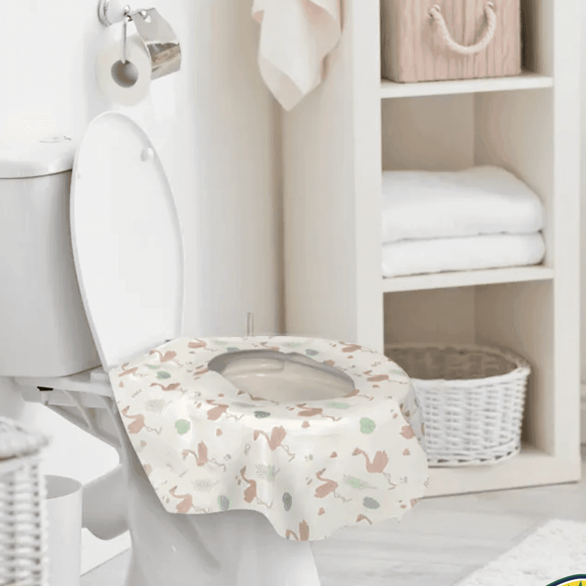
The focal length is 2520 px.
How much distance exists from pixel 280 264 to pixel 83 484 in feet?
4.26

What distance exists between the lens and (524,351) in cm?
516

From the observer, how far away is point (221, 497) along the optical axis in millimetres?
3478

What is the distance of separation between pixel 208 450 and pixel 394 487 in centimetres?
26

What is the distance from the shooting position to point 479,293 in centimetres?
550

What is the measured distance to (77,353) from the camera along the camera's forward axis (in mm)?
3690

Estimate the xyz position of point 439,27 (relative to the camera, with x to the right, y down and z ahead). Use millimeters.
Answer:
(266, -482, 4569)

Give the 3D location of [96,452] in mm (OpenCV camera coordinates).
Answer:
(-326, 266, 4182)

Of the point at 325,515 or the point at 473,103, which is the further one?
the point at 473,103

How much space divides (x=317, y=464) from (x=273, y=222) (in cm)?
185

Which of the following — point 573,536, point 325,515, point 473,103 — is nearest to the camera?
point 325,515

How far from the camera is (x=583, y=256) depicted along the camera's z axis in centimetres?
553

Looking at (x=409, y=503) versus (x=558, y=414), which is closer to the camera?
(x=409, y=503)

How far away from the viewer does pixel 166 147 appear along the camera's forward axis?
4485mm

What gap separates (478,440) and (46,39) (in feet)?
4.66

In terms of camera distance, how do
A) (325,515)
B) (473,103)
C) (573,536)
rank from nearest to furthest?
(325,515)
(573,536)
(473,103)

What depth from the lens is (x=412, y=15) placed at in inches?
181

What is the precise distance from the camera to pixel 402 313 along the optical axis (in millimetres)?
5569

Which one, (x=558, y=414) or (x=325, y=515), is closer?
(x=325, y=515)

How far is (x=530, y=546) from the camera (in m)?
4.29

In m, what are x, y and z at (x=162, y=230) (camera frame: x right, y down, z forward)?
(-0.21, -0.10, 4.03)

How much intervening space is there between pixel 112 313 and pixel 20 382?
0.17 meters

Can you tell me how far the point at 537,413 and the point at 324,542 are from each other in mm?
821
